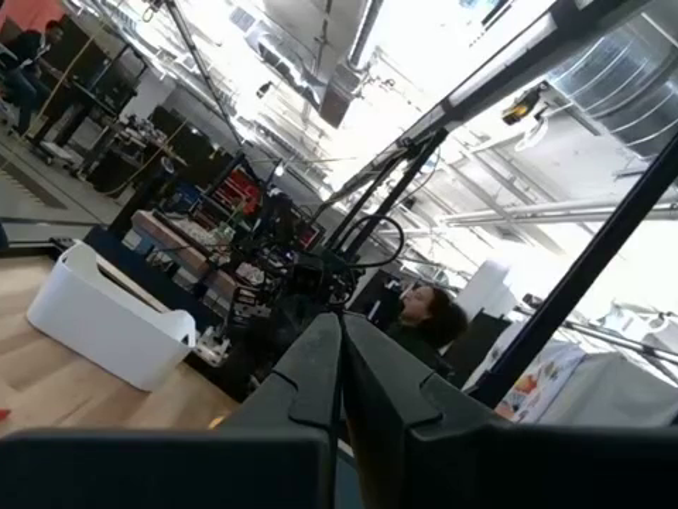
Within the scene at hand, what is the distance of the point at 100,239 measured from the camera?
1612 millimetres

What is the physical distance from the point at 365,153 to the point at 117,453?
5.087 meters

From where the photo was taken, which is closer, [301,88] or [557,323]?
[557,323]

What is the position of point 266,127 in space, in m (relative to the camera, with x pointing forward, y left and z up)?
(5.045, 0.816, 1.402)

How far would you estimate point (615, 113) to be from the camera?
8.306 ft

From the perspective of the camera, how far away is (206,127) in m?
4.953

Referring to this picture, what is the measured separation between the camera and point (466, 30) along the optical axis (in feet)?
9.891

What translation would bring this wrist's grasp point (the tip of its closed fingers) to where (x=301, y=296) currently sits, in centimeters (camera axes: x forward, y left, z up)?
(50.6, 5.3, -3.6)

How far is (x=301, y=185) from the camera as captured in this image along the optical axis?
5004mm

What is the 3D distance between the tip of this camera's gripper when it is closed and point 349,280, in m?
0.598

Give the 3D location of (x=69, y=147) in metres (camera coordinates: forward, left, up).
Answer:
(4.625, 2.855, 1.133)

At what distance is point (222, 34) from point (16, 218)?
116.27 inches

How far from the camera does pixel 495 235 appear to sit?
5.104 meters

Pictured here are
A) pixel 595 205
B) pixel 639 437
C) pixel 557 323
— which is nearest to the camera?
pixel 639 437

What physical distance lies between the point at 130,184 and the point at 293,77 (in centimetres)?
215.0

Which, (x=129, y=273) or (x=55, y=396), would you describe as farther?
(x=129, y=273)

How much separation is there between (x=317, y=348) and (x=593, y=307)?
5.231 metres

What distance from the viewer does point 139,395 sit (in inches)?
21.20

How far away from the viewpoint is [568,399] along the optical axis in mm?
3045

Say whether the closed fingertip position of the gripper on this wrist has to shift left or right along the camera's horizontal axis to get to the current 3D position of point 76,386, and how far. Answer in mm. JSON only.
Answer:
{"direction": "left", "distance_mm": 281}

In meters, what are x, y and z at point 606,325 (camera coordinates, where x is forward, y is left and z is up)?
(4.582, -2.559, -0.687)

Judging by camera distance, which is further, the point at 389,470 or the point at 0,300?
the point at 0,300

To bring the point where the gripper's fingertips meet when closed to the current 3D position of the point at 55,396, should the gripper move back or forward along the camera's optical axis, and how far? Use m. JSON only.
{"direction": "forward", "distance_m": 0.314}

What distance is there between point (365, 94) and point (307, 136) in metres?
0.780

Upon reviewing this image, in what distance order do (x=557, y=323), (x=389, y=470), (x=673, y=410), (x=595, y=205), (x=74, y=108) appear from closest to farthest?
1. (x=389, y=470)
2. (x=557, y=323)
3. (x=673, y=410)
4. (x=595, y=205)
5. (x=74, y=108)

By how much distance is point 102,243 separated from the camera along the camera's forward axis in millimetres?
1612

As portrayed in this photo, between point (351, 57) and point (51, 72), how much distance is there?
9.739ft
